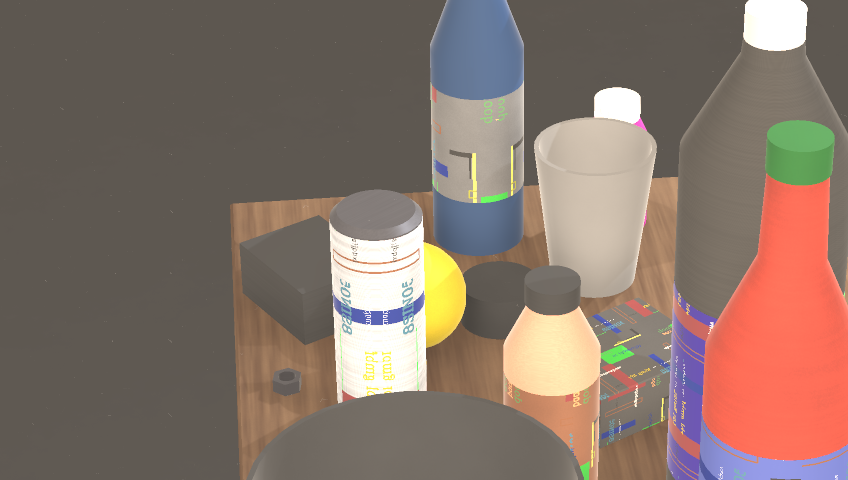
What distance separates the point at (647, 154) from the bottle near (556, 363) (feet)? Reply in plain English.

About 1 ft.

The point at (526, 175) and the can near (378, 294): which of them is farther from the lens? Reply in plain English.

The point at (526, 175) lies farther out.

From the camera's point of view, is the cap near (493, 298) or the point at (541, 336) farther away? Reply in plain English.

The cap near (493, 298) is more distant.

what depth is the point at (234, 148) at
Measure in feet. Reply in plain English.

Maybe 11 ft.

